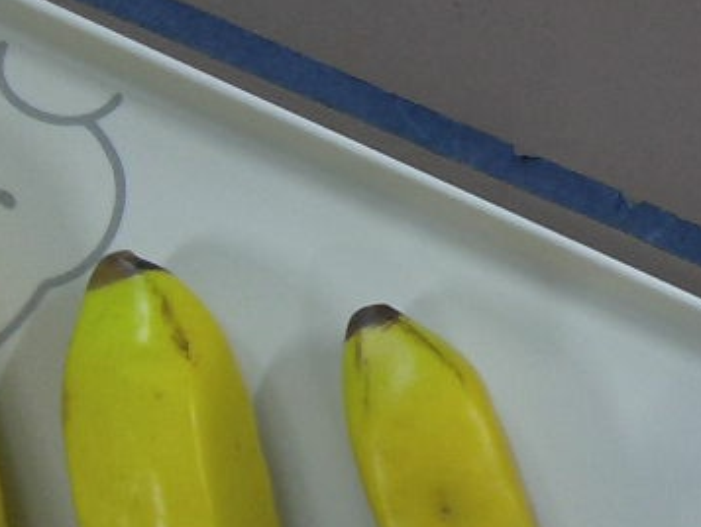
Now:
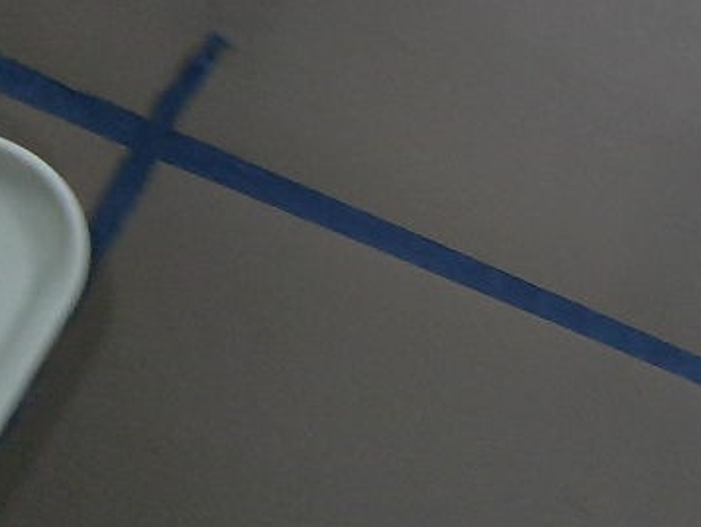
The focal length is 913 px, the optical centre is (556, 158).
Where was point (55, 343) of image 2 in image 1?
out of view
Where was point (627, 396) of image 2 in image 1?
out of view
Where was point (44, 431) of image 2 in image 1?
out of view
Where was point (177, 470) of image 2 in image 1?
out of view
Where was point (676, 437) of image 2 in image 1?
out of view
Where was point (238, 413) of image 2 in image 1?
out of view
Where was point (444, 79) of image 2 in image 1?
out of view
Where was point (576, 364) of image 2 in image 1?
out of view
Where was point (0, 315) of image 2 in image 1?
out of view
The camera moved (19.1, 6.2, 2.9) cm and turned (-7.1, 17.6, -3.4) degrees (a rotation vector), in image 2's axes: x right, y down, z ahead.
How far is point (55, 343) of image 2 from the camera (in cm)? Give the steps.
In image 1: out of view, so can't triangulate
Depth by eye: about 25.3 cm
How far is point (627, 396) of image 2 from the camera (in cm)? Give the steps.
In image 1: out of view, so can't triangulate
Depth by eye: about 33.9 cm
